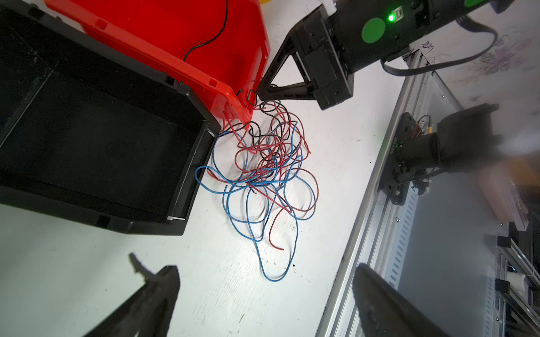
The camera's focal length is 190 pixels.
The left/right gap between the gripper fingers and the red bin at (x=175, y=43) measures 11.7 cm to the left.
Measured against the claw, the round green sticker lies right.
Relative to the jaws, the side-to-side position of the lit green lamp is 9.3 cm to the right.
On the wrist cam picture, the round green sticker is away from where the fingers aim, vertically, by 11.3 cm up.
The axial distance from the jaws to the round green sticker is 11.7 cm.
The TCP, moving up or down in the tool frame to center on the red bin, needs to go 11.0 cm up.
